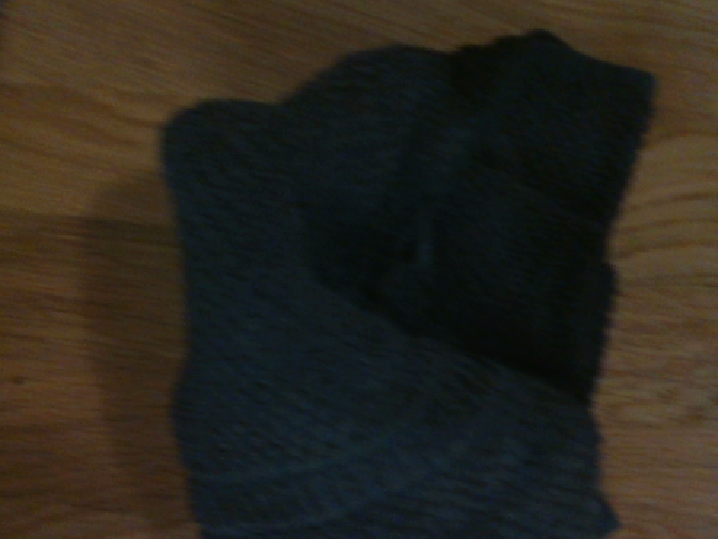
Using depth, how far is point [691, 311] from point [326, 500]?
Around 14.1 cm.
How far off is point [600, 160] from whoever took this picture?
Around 29.0 cm.
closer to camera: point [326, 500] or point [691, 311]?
Point [326, 500].
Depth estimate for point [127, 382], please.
Around 30.9 cm.
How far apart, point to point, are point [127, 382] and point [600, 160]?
Around 17.7 cm.
